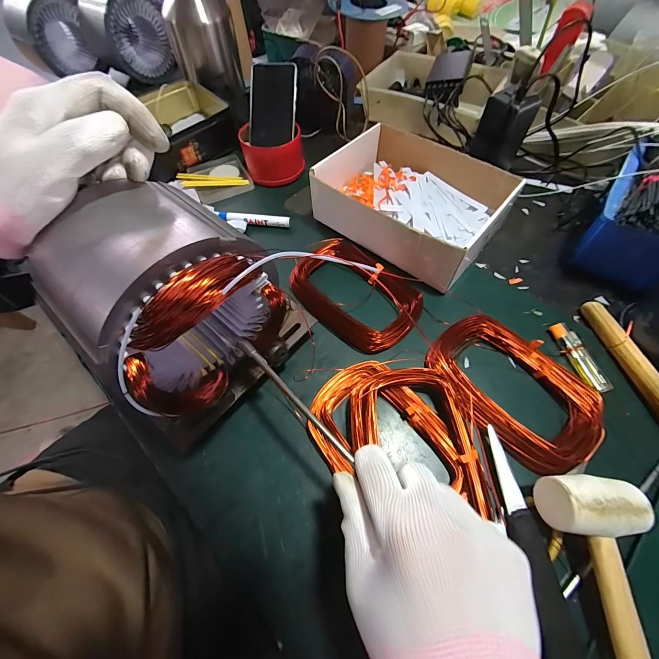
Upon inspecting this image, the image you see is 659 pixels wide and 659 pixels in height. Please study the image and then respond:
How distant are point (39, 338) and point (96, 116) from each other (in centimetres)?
165.6

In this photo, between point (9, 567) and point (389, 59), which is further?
point (389, 59)

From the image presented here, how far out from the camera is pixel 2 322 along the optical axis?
1365mm

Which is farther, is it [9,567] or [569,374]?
[569,374]

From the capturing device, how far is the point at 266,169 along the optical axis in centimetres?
52.0

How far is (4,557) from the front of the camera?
213 mm

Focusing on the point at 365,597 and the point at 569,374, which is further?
the point at 569,374

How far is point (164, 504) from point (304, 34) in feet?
3.171

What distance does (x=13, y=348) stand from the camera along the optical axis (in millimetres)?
1346

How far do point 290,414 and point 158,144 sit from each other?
0.905 feet

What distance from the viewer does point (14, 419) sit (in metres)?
1.141

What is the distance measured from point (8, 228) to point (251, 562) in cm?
32.7

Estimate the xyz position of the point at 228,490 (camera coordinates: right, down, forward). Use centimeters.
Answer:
(-10.2, 16.2, 30.6)

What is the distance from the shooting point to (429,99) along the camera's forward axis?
1.789 feet

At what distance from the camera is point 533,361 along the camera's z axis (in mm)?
346

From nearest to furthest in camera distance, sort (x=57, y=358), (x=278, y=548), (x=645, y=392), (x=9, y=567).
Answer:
(x=9, y=567)
(x=278, y=548)
(x=645, y=392)
(x=57, y=358)

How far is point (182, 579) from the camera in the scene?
0.371 metres

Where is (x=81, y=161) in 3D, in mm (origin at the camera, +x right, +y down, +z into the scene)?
(-156, -105, 190)

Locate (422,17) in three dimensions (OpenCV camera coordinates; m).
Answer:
(0.208, -0.696, 0.674)

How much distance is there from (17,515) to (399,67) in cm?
91.1

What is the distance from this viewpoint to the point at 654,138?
40.9cm

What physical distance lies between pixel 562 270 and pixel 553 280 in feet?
0.085

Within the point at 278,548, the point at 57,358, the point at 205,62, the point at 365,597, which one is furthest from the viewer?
the point at 57,358
